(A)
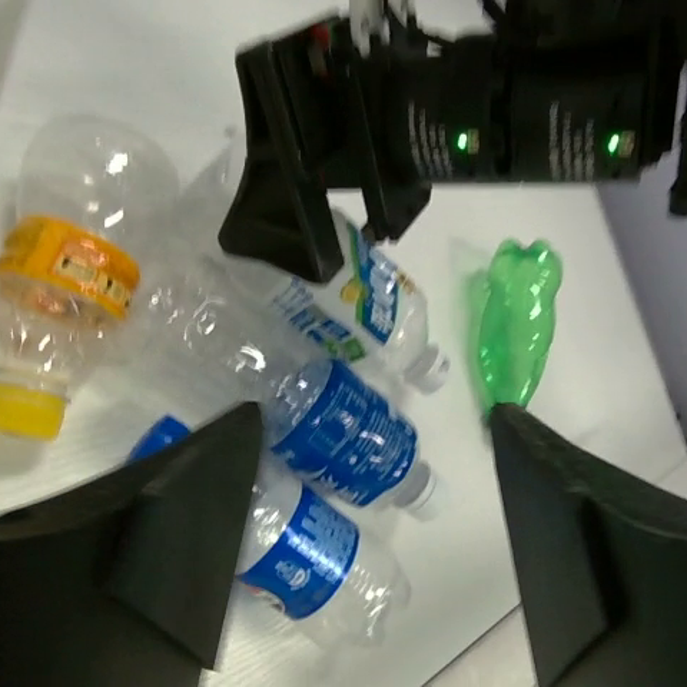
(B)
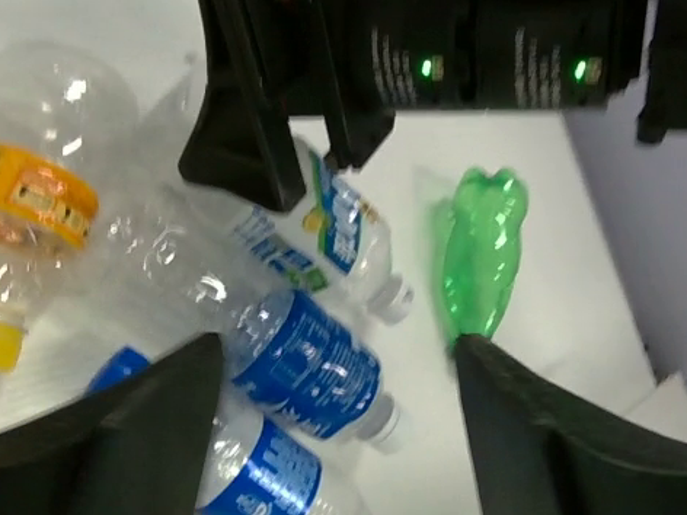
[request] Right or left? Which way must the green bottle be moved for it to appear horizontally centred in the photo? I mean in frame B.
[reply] left
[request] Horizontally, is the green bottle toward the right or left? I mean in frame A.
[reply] right
